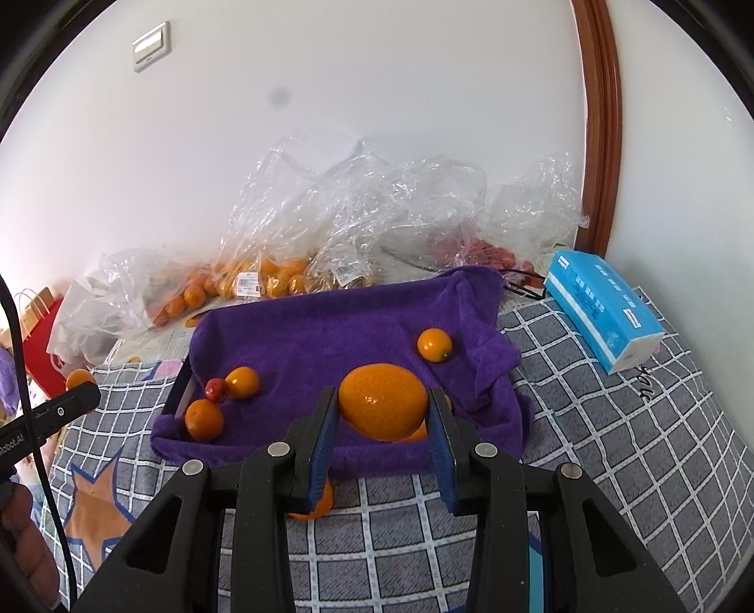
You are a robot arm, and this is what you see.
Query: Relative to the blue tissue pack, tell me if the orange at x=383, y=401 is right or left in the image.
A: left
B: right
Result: A
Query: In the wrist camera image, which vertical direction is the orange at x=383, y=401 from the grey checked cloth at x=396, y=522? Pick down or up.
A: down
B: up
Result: B
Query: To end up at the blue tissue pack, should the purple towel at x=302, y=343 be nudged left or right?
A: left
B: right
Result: B
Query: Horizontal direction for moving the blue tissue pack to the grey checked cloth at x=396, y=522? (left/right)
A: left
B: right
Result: A
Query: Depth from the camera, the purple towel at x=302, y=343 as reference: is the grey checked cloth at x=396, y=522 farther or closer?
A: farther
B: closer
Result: B
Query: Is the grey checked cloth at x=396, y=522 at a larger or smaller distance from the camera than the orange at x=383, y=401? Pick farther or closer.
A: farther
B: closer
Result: A
